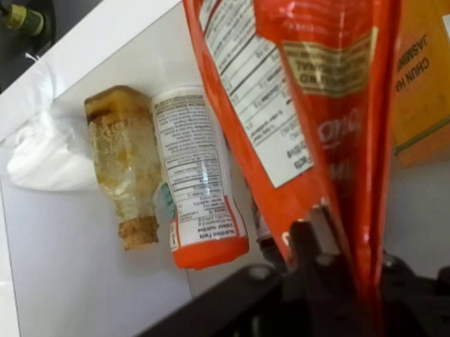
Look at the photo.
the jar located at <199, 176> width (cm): 5.1
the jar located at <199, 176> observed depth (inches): 14.2
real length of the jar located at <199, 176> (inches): 5.7
